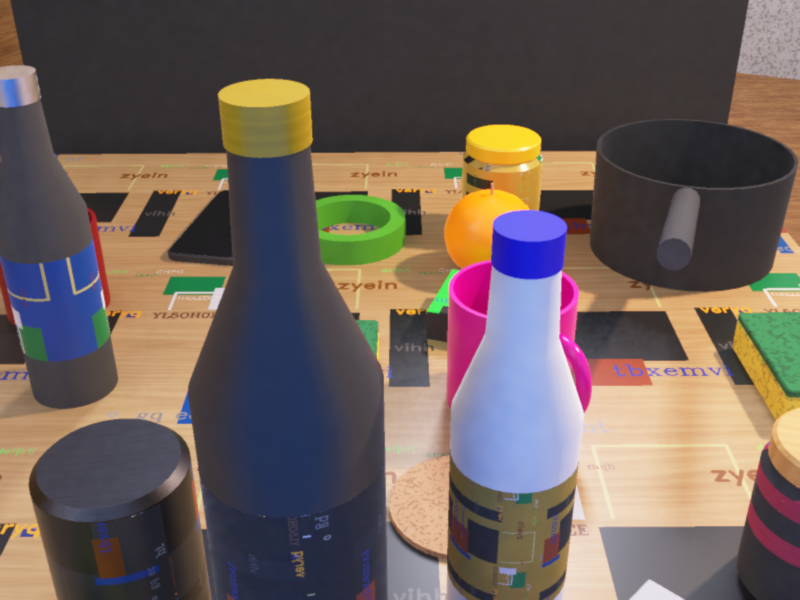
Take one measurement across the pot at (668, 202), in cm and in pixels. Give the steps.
Real size ≈ 16.0 cm
Edge pixels: (593, 194), (785, 215)
Size in the image = √((785 - 593)² + (215 - 194)²) = 193 px
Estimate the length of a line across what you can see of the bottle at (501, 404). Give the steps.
Real size ≈ 5.7 cm
Edge pixels: (452, 403), (581, 408)
Size in the image = √((581 - 452)² + (408 - 403)²) = 129 px
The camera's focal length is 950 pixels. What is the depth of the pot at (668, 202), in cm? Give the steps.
Distance = focal length × real size / size in the image = 950 × 16.0 / 193 = 78.8 cm
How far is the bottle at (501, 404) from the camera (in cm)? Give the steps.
Distance = focal length × real size / size in the image = 950 × 5.7 / 129 = 42.0 cm
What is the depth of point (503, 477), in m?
0.416
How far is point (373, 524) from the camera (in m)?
0.384
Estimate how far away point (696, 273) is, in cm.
80.0
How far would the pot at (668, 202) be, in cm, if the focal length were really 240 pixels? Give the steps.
Distance = focal length × real size / size in the image = 240 × 16.0 / 193 = 19.9 cm
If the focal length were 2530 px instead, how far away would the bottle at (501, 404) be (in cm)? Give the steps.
Distance = focal length × real size / size in the image = 2530 × 5.7 / 129 = 111.8 cm
